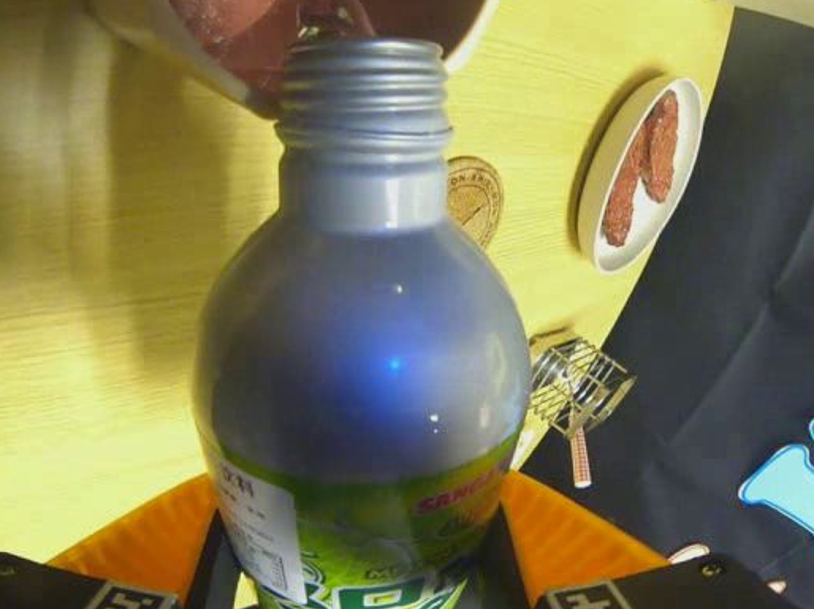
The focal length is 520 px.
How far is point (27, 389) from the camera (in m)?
0.202
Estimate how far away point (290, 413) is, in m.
0.075
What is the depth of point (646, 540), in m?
0.646
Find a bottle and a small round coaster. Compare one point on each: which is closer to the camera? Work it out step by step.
Bottle: pixel (365, 348), depth: about 7.4 cm
Small round coaster: pixel (469, 174), depth: about 28.8 cm
Compare the depths: 7.4 < 28.8
Closer to the camera: bottle
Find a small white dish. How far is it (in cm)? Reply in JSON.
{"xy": [610, 257], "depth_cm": 41.3}
